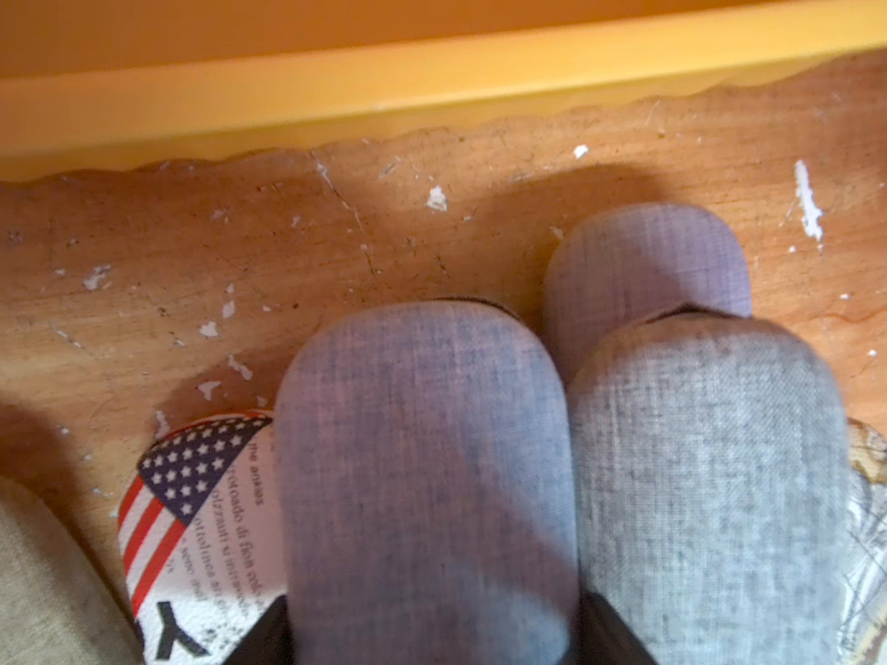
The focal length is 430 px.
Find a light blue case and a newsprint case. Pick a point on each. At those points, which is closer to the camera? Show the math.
Light blue case: at (426, 466), depth ≈ 7.8 cm
Newsprint case: at (205, 533), depth ≈ 10.8 cm
Compare the depths: 7.8 < 10.8
Closer to the camera: light blue case
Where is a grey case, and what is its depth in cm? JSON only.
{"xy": [705, 498], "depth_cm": 8.4}
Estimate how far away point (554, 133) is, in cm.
13.9
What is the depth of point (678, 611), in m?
0.09
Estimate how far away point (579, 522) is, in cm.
8.7
